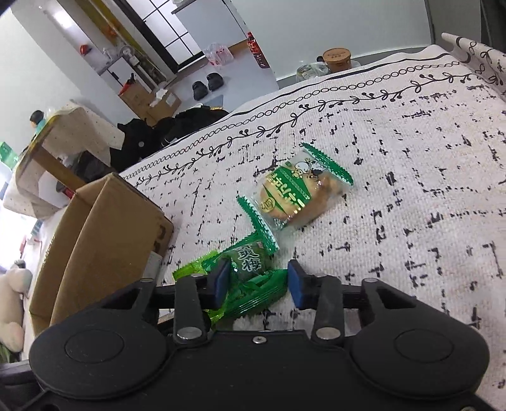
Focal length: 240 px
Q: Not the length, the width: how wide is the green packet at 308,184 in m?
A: 0.049 m.
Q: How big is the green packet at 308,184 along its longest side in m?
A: 0.077 m.
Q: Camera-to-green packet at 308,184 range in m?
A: 0.163 m.
